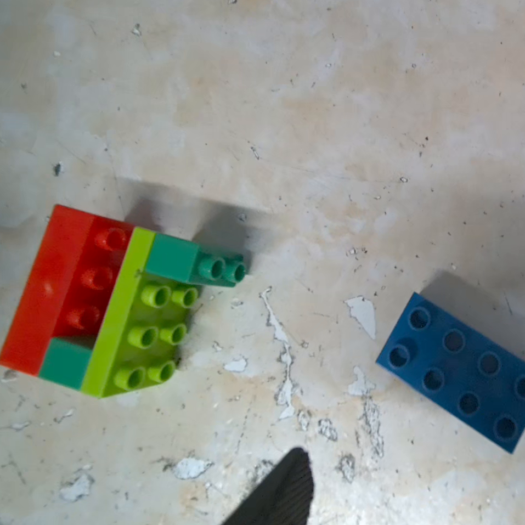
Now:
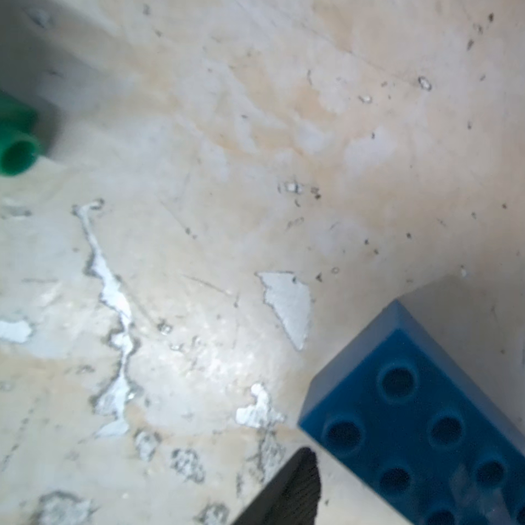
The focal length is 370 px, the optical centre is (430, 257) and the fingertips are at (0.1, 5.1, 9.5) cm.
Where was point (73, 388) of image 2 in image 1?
[266, 392]
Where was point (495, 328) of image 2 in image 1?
[484, 295]
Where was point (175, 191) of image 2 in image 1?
[301, 271]
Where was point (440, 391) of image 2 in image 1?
[445, 321]
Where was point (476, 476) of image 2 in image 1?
[481, 368]
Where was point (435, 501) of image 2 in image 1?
[461, 390]
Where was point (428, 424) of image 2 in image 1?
[441, 340]
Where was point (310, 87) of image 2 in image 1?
[351, 202]
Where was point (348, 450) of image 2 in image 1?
[402, 365]
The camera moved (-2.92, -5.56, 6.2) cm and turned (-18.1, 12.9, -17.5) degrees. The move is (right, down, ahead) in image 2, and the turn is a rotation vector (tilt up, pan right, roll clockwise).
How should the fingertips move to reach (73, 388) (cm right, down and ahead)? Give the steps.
In image 1: (266, 392)
Lens distortion: small
Without the rotation = (266, 392) rotated by (18.1, -12.9, 17.5) degrees = (145, 208)
Parallax in y = 208 - 388 = -180 px
Pixels from centre = 208 - 257 = -49 px
Depth = (focal length × move down - pixels from centre × move ahead) / parallax = (370 × (-5.56) - (-49) × 6.2) / (-180) = (-2057.2 - (-303.8)) / (-180) = -1753.4 / (-180) = 9.7 cm
Right of the camera ≈ -9.4 cm
Down from the camera ≈ 3.3 cm
Offset = (right, down, depth) - fingertips = (-9.4, 3.3, 9.7) - (0.1, 5.1, 9.5) = (-9.5, -1.8, 0.2) cm
Between the fingers? no
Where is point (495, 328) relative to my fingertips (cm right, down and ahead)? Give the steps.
In image 1: (484, 295)
Lens distortion: small
Without the rotation = (484, 295) rotated by (18.1, -12.9, 17.5) degrees = (405, 180)
Parallax in y = 180 - 328 = -148 px
Pixels from centre = 180 - 257 = -77 px
Depth = (focal length × move down - pixels from centre × move ahead) / parallax = (370 × (-5.56) - (-77) × 6.2) / (-148) = (-2057.2 - (-477.4)) / (-148) = -1579.8 / (-148) = 10.7 cm
Right of the camera ≈ 1.9 cm
Down from the camera ≈ 1.9 cm
Offset = (right, down, depth) - fingertips = (1.9, 1.9, 10.7) - (0.1, 5.1, 9.5) = (1.8, -3.2, 1.2) cm
Between the fingers? no
